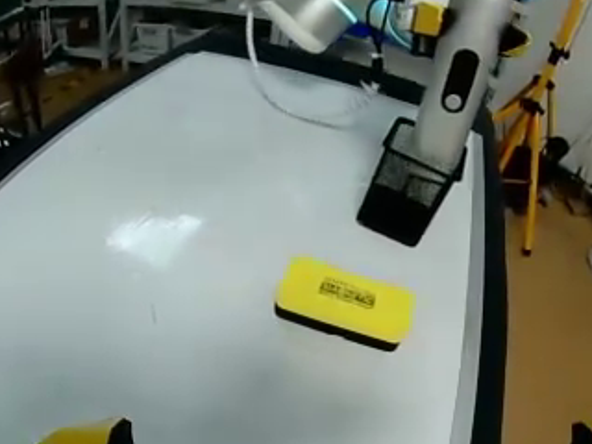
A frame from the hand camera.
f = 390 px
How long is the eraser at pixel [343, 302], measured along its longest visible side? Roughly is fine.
about 108 mm
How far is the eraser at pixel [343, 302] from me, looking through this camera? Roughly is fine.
about 310 mm
